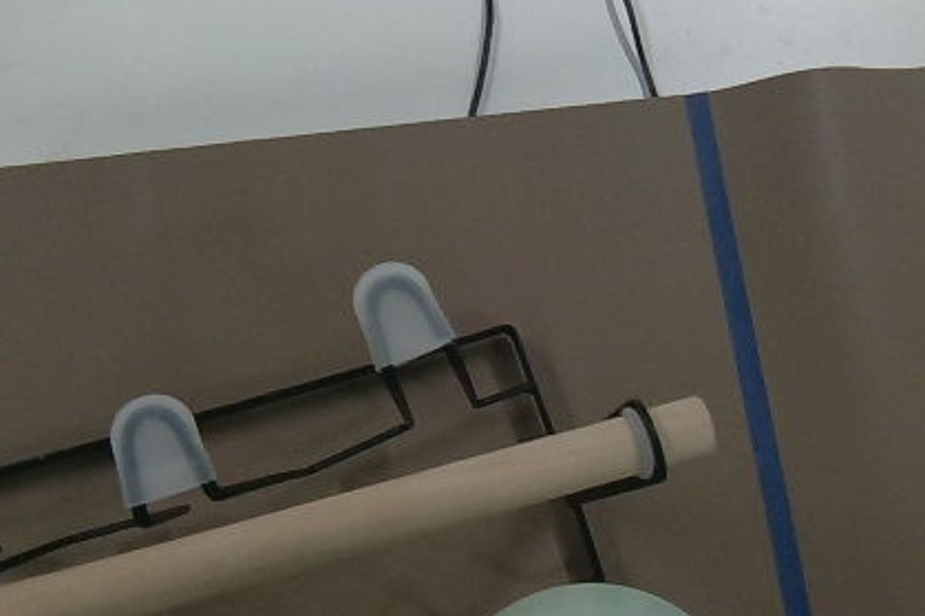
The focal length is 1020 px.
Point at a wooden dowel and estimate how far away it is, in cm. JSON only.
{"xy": [27, 612], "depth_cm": 21.1}
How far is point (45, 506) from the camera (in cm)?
38.2
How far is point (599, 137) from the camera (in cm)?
43.3
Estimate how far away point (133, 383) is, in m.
0.397
